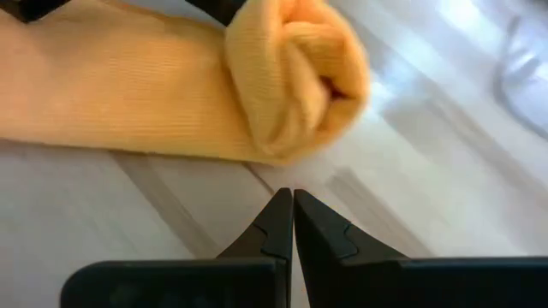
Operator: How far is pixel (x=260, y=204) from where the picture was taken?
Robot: 13.3cm
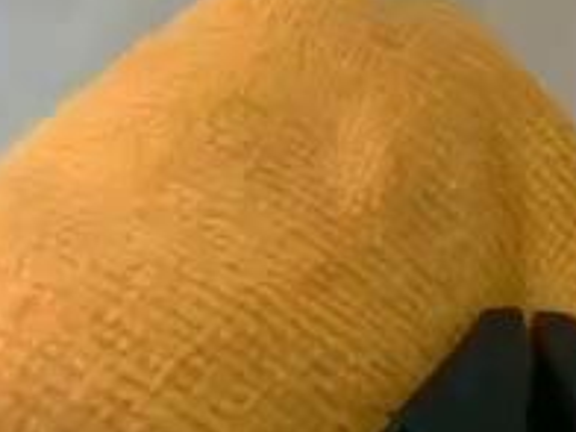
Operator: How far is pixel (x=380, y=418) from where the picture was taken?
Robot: 9.5cm
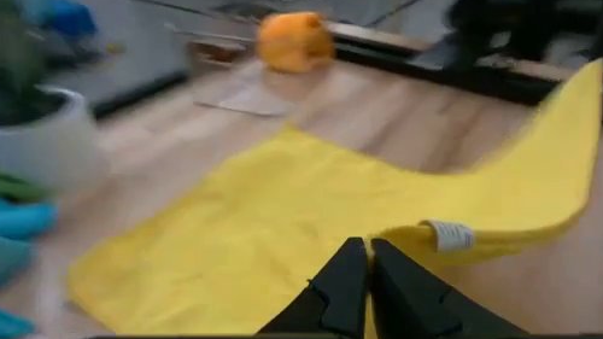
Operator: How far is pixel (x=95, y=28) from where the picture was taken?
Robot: 361.7cm
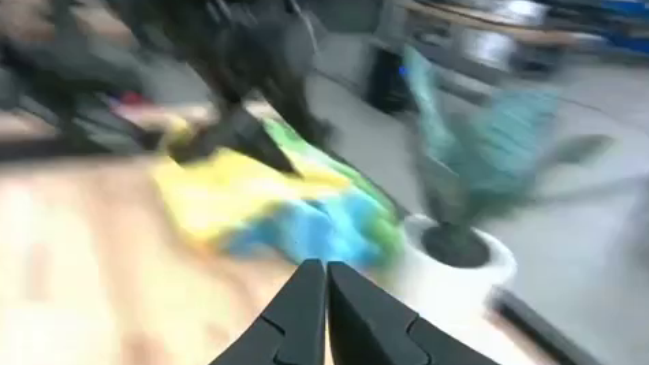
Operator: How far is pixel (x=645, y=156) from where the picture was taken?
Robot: 382.3cm
